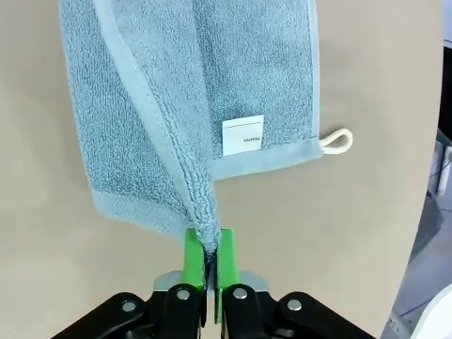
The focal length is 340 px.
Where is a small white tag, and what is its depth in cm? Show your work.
Location: (241, 133)
Edge pixels: (223, 138), (263, 132)
Apparent size = sqrt((263 - 223)^2 + (138 - 132)^2) = 40 px
True size: about 3.2 cm
Depth = focal length * true size / apparent size = 340 * 3.2 / 40 = 27.2 cm
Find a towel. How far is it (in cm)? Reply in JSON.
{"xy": [189, 30], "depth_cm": 21.2}
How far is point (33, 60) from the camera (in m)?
0.203
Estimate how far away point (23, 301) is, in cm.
28.0
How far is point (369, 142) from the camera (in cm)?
28.4
